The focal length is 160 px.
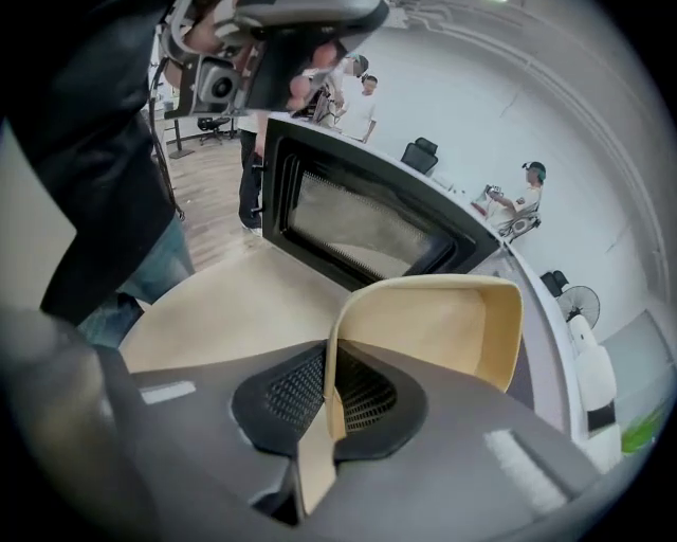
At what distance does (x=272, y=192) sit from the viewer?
0.24m

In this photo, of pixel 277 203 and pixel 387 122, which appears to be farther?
pixel 387 122

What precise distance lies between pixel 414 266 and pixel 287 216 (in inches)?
9.82

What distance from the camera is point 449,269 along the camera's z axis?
0.695 feet

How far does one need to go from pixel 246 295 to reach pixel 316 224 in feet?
0.64

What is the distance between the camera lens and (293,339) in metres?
0.27

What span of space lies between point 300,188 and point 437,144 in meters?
2.77

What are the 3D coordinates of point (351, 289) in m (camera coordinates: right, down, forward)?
(0.027, 0.048, 0.335)

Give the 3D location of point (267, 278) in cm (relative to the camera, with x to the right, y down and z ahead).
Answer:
(-15.3, 2.5, 32.0)

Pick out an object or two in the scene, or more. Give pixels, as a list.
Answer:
- container [444, 328]

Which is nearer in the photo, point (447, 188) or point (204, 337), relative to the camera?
point (204, 337)

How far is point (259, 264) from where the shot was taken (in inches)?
13.10

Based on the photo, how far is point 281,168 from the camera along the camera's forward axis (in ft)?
0.68

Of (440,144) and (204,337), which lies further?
(440,144)

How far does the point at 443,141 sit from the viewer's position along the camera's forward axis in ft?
5.62

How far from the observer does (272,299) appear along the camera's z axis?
0.30 meters

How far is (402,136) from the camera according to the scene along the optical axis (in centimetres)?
199.7

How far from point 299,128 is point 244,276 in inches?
11.27
